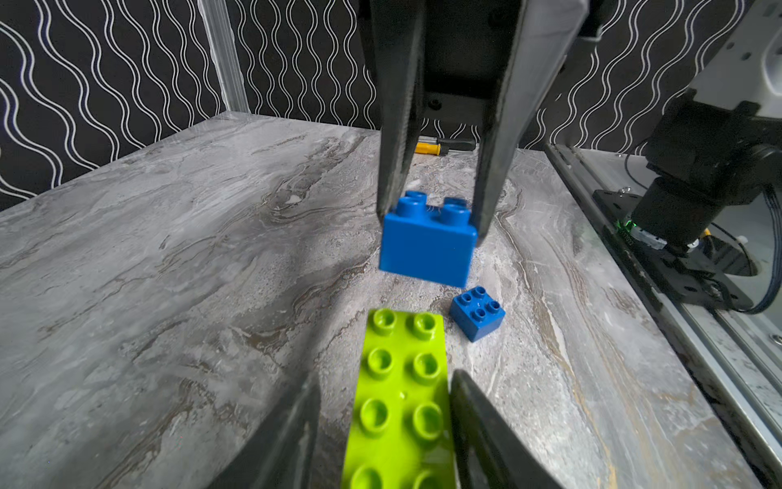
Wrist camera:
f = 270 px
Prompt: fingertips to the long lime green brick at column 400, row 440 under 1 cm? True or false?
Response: false

